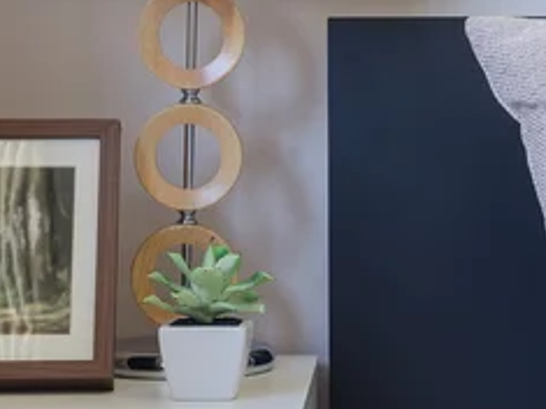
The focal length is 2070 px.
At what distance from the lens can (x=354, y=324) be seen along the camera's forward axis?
2.44 m

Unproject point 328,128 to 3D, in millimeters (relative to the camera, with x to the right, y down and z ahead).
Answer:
(66, -89, 2455)

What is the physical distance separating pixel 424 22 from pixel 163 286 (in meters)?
0.44

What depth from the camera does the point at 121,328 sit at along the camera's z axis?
102 inches

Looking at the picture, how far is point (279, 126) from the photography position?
255 centimetres

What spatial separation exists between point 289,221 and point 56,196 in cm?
34

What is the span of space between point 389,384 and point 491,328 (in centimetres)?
14

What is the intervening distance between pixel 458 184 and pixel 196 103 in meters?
0.32

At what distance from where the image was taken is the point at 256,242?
257 centimetres

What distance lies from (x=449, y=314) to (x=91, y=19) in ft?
1.88

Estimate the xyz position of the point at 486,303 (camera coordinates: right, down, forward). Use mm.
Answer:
(251, 116, 2426)

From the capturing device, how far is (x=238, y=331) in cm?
220

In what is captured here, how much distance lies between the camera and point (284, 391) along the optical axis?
2.27 metres

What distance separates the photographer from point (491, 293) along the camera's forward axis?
2423mm

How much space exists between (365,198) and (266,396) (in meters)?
0.31

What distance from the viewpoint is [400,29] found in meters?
2.42

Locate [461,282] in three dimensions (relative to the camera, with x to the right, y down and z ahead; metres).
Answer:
(0.22, 0.09, 2.43)

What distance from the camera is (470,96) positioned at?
2418mm
